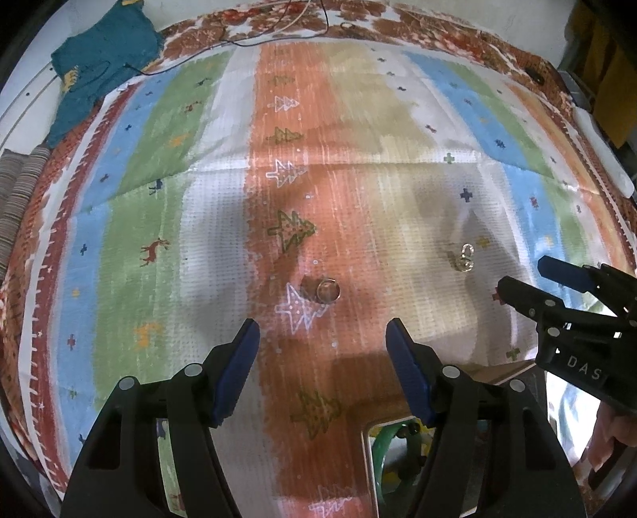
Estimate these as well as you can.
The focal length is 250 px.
Tell me whether the point at [527, 275] is closer to the camera than the point at [383, 66].
(A) No
(B) Yes
(B)
What is the Euclidean distance between the point at [229, 437] and the point at [463, 252]?
(A) 0.432m
(B) 0.261m
(B)
Tell me the distance between the camera and the point at [183, 152].
(A) 0.239m
(B) 0.488m
(A)
Check whether the distance from the camera to the point at [229, 437] exceeds 0.31m.
(A) Yes
(B) No
(B)
Does the point at [435, 187] fall at a range of less than 0.1m from the camera?
(A) Yes
(B) No
(B)
